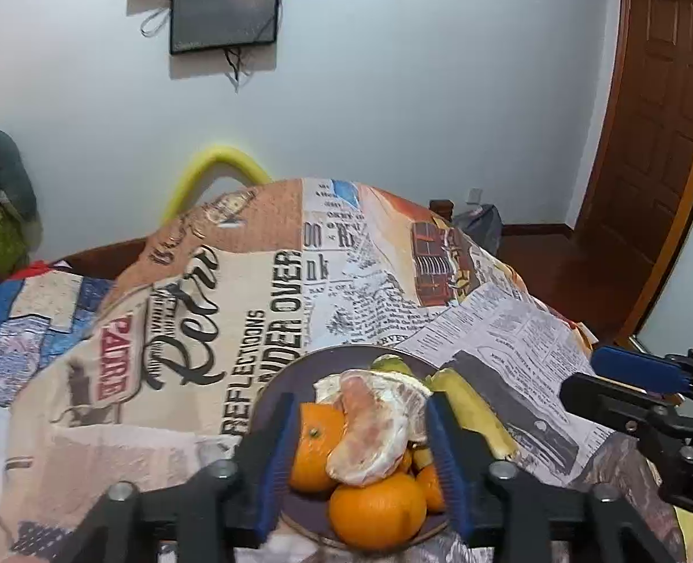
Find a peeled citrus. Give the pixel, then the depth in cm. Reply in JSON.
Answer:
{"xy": [373, 430], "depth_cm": 21.2}

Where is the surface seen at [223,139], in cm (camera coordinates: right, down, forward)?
(-49.2, -57.4, 128.2)

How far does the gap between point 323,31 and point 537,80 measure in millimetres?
1144

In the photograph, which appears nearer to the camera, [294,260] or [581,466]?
[581,466]

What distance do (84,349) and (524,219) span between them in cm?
225.9

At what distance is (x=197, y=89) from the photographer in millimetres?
1135

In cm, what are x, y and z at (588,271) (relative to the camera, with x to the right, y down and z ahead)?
(145.1, -9.2, 178.6)

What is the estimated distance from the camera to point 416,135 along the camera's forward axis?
1.520 metres

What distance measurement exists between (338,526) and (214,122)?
1408 mm

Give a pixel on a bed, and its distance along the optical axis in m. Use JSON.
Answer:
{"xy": [364, 262], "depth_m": 0.544}

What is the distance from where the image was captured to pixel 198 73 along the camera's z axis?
109.9 centimetres

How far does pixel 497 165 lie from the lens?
173.3 centimetres

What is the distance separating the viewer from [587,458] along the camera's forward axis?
25.3 centimetres

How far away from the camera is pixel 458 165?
65.64 inches

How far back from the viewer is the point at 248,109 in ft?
4.096

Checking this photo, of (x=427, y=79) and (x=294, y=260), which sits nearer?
(x=294, y=260)

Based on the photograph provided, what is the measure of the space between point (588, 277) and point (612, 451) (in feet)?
6.112

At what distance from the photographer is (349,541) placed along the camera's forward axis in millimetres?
179

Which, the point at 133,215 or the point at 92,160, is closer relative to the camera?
the point at 92,160
